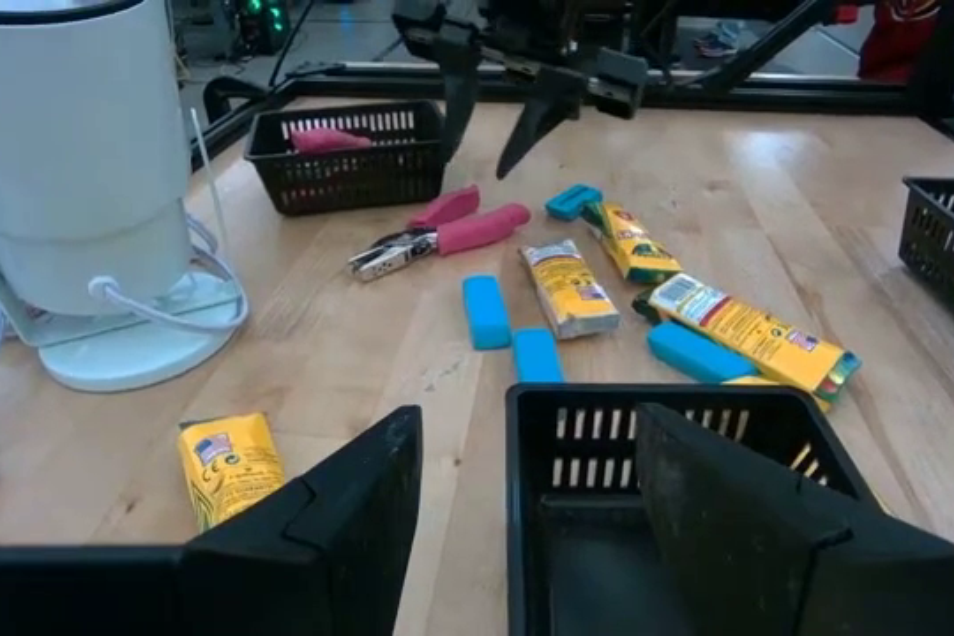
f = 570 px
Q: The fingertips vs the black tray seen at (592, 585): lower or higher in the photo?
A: Higher
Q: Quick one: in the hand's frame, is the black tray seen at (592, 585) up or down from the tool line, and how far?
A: 111 millimetres down
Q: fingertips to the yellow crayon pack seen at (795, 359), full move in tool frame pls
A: 155 millimetres right, then 61 millimetres down, then 172 millimetres forward
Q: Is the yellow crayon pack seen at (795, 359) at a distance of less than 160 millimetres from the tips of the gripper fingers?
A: No
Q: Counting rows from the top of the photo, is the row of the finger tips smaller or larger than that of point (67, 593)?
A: Smaller
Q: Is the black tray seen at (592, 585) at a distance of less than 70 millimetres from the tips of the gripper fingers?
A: No
